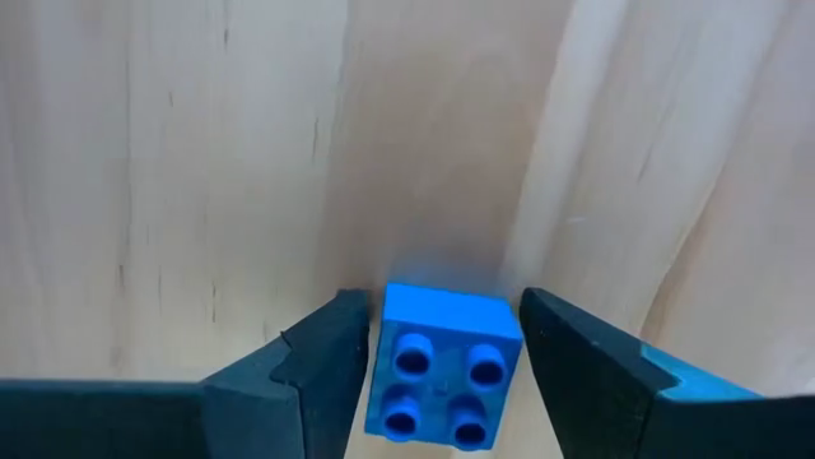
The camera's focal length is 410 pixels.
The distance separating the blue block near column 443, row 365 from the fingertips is 0.03 meters.
